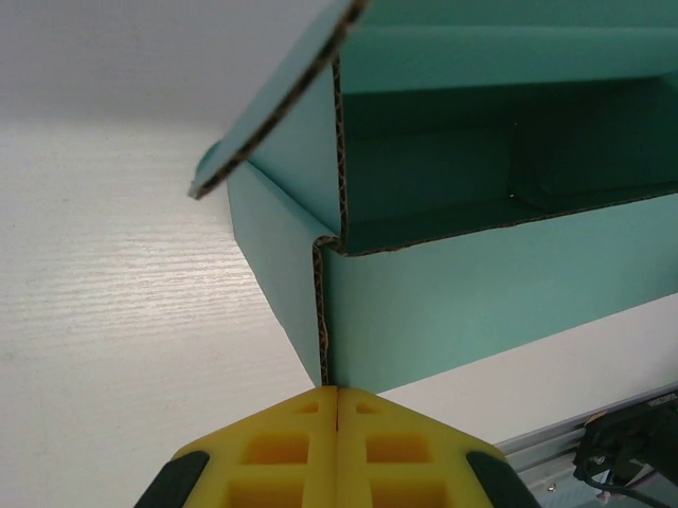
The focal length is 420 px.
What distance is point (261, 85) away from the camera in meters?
0.15

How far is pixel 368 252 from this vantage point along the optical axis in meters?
0.08

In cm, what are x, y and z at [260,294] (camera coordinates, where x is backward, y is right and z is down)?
(-18.8, -3.4, 1.8)

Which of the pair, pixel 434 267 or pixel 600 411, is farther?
pixel 600 411

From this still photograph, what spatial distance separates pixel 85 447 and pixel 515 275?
0.19m

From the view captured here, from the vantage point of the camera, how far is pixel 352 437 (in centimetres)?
6.8

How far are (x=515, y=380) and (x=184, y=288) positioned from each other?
254 millimetres

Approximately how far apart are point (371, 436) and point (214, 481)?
2.6cm

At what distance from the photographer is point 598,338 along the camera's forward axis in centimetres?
33.8

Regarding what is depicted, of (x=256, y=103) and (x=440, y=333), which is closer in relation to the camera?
(x=440, y=333)

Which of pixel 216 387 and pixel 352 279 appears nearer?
pixel 352 279

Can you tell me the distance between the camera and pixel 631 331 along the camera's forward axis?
35.9cm

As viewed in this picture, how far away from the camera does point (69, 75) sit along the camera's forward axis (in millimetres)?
128

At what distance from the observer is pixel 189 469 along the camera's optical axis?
2.31 inches

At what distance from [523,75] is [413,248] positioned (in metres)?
0.09

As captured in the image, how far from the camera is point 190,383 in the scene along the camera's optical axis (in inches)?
7.53

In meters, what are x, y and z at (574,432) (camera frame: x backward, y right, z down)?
(-0.381, 0.222, 0.165)
